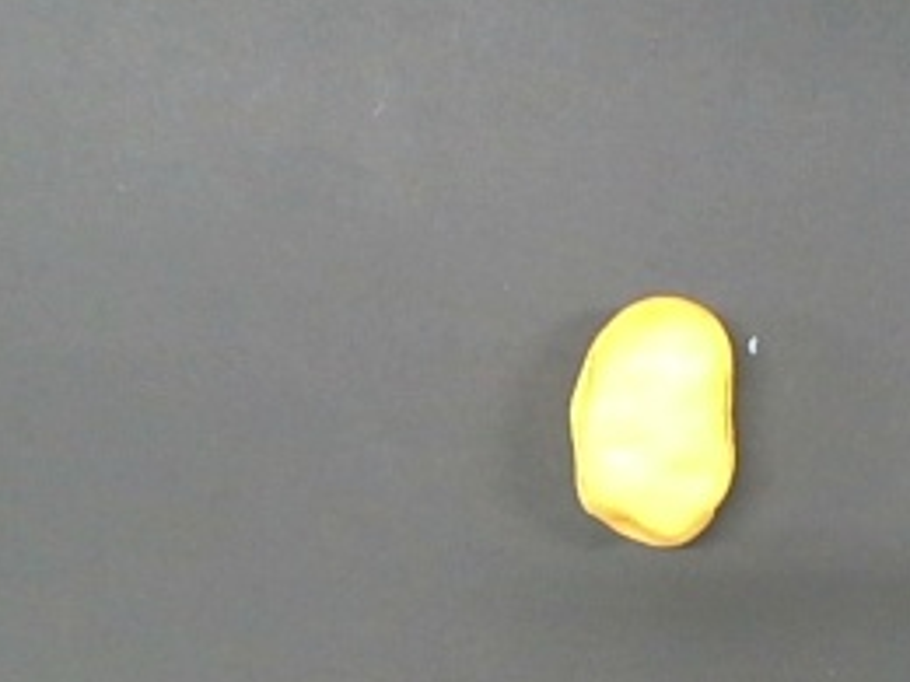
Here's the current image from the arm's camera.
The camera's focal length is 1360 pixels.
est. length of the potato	9.4 centimeters.
